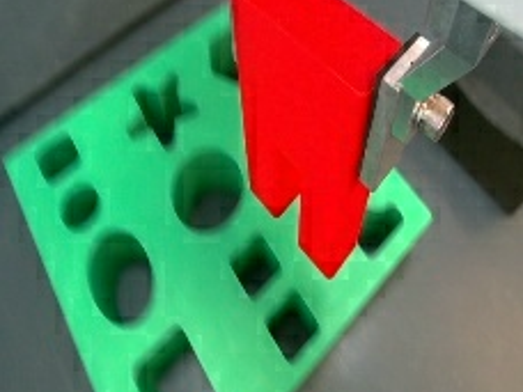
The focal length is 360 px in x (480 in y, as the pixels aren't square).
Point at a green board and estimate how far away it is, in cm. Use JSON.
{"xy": [129, 179], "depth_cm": 26.5}
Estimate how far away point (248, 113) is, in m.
0.168
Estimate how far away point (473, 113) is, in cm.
30.0
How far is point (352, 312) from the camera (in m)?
0.235
